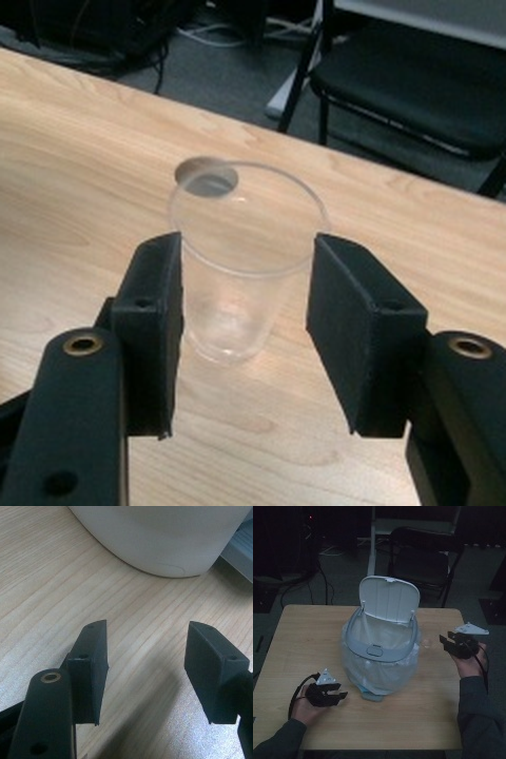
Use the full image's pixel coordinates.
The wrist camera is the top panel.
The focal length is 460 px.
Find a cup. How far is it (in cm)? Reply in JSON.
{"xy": [235, 317], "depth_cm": 20.7}
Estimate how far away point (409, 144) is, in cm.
137.7
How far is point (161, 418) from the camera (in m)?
0.078
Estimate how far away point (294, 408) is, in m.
0.239
